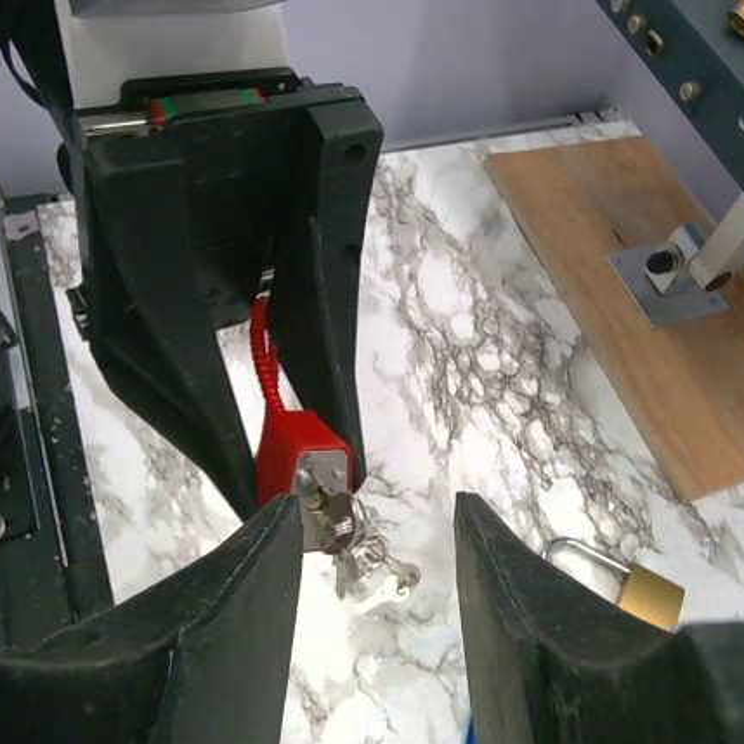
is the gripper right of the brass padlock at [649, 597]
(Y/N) N
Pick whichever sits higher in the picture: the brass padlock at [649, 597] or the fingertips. the fingertips
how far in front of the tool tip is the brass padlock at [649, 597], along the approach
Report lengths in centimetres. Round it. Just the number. 15
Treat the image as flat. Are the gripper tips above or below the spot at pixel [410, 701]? above
